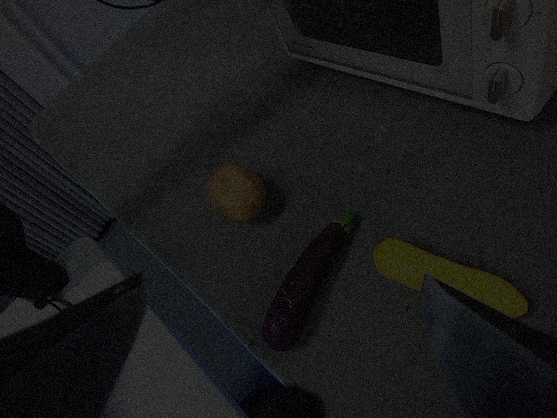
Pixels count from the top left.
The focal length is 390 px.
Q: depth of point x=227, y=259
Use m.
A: About 0.484 m
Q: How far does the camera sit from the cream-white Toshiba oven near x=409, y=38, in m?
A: About 0.420 m
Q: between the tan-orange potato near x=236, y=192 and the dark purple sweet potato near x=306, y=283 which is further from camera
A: The tan-orange potato
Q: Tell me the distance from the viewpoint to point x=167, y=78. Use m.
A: About 0.753 m
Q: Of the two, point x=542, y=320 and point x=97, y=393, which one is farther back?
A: Point x=542, y=320
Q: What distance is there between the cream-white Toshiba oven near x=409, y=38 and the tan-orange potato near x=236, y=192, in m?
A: About 0.252 m
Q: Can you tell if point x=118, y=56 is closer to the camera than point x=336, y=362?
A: No
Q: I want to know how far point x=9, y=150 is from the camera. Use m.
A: About 1.438 m
